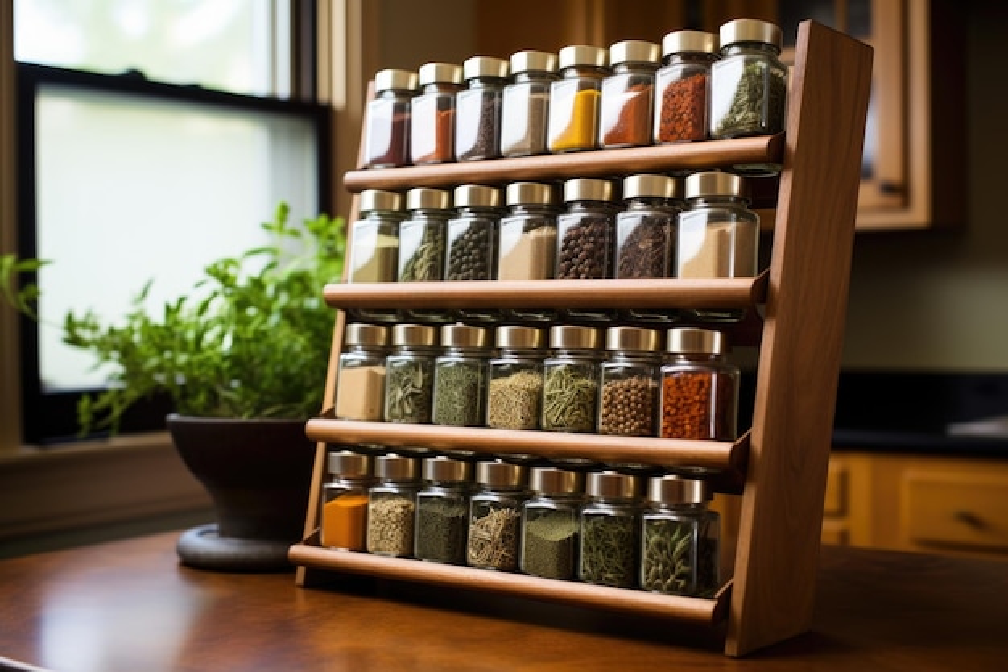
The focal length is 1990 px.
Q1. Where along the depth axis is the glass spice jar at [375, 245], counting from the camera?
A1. 159.9 centimeters.

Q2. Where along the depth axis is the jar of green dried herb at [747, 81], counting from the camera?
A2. 142.5 centimeters.

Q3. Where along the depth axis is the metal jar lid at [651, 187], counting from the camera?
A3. 145.3 centimeters.

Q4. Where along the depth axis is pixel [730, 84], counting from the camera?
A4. 143.2 centimeters.

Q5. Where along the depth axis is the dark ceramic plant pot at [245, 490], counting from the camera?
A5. 171.9 centimeters.

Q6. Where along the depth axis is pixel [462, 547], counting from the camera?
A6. 152.4 centimeters.

